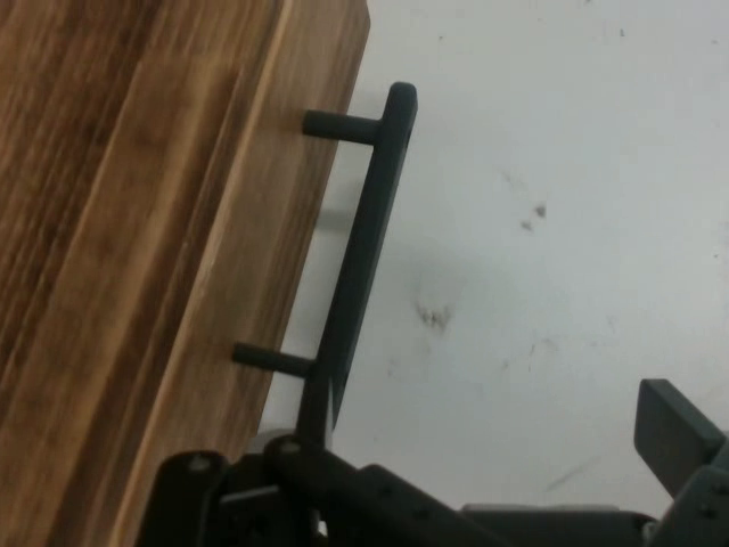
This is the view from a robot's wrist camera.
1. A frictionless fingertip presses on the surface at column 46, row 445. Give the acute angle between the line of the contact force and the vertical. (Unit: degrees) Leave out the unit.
3
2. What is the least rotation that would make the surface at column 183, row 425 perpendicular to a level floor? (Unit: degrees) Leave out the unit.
1
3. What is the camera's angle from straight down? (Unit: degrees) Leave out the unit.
20
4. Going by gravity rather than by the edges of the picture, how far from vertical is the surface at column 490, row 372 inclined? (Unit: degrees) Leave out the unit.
90
